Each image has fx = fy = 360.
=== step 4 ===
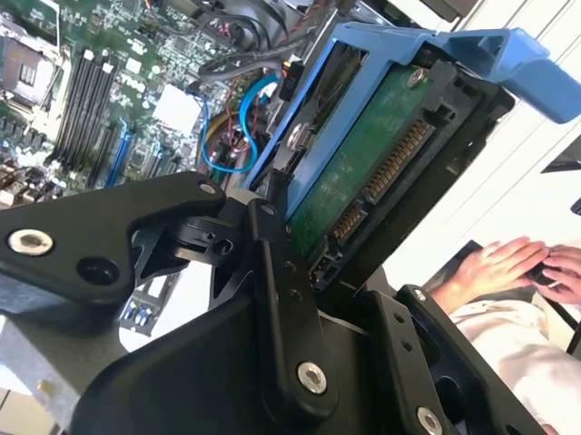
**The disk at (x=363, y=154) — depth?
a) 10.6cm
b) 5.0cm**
a) 10.6cm

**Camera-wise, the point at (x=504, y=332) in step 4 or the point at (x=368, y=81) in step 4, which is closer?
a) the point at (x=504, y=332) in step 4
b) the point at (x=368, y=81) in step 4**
b) the point at (x=368, y=81) in step 4

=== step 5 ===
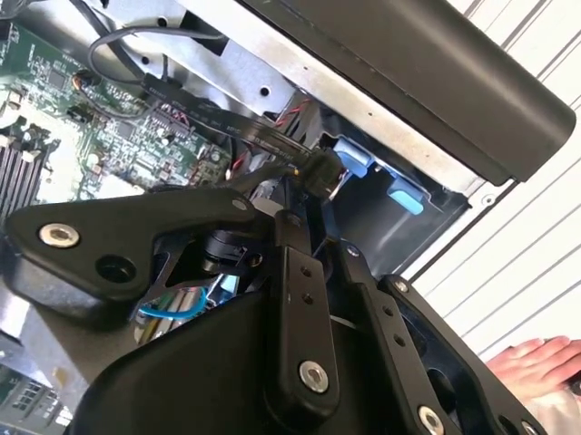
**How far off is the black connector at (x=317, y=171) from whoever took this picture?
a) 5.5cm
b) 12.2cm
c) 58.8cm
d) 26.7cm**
b) 12.2cm

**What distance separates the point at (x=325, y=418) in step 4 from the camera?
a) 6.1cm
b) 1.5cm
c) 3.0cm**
a) 6.1cm

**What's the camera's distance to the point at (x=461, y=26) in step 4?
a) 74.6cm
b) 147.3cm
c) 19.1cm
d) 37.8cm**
d) 37.8cm

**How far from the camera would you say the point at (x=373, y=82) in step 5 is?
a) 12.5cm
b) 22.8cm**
a) 12.5cm

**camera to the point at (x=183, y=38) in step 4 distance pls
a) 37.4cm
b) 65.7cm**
a) 37.4cm

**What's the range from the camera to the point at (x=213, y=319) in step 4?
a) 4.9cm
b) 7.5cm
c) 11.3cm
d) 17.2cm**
b) 7.5cm

